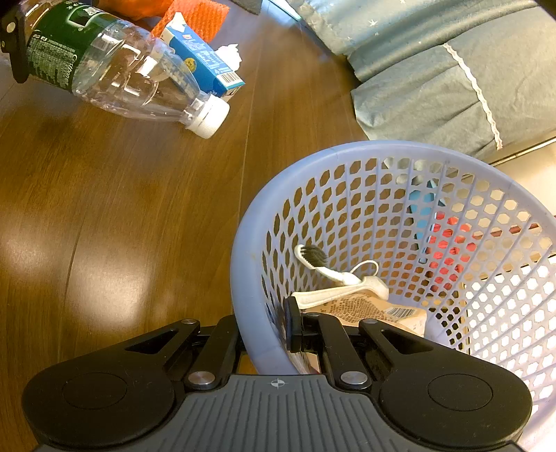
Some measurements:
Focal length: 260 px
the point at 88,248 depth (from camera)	16.0 centimeters
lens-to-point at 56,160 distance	15.0 centimeters
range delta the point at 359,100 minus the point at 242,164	37.7 centimeters
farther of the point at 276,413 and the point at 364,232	the point at 364,232
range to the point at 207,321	21.2 centimeters
